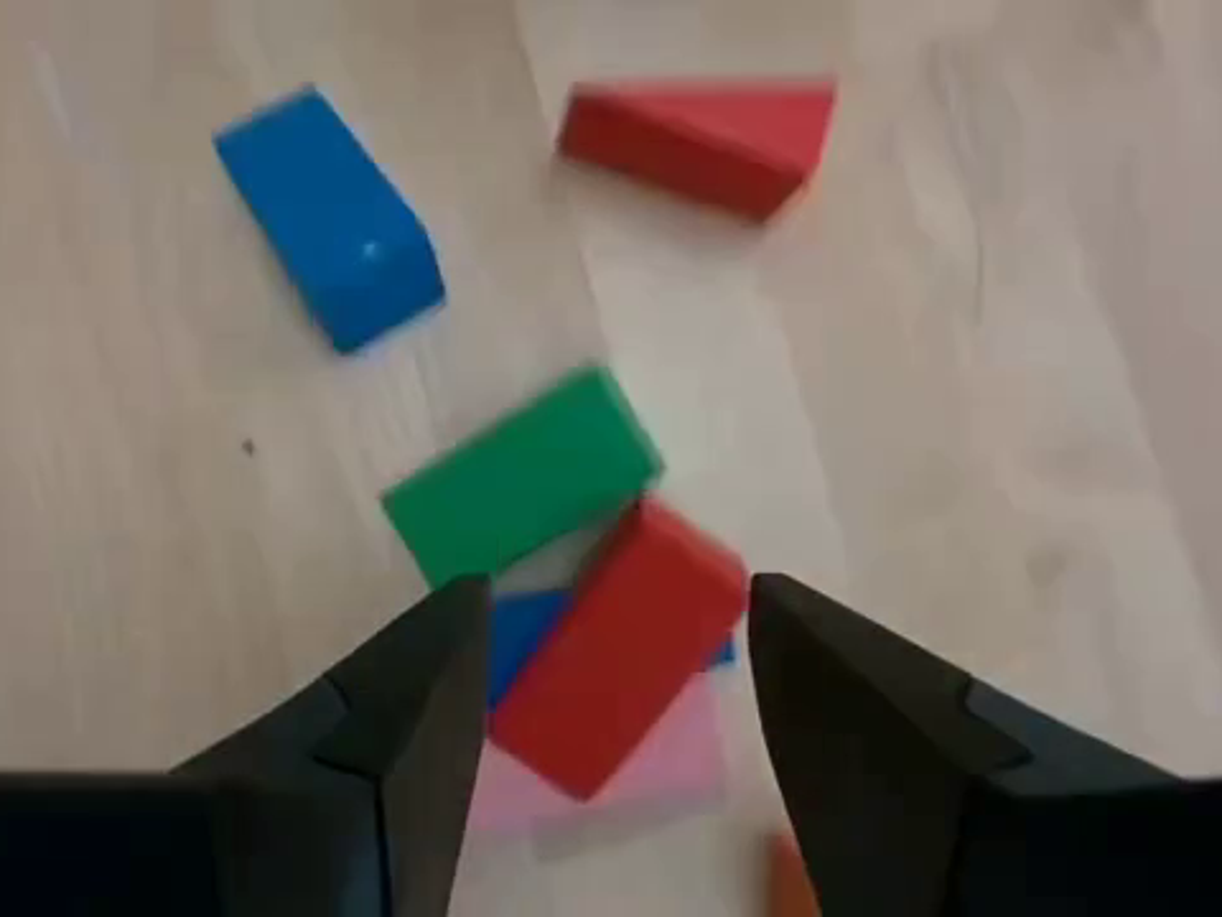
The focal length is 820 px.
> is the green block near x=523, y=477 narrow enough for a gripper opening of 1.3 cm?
No.
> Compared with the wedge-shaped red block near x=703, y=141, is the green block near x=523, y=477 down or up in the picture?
Down.
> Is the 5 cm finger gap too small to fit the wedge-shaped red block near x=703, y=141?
No.
